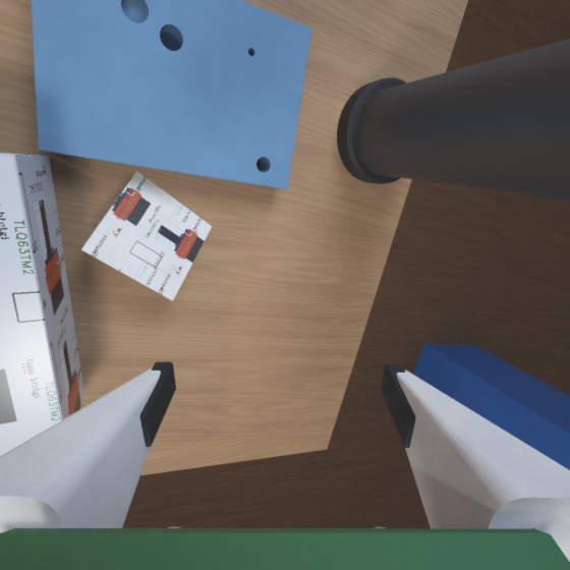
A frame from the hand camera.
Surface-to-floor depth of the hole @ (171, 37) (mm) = 16
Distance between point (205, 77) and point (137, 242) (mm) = 126
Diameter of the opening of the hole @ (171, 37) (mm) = 15
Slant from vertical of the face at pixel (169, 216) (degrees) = 60
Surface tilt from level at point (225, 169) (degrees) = 0
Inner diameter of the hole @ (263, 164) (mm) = 12
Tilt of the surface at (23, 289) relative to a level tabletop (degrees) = 0
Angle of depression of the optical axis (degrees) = 60
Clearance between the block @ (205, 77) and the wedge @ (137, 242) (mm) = 4
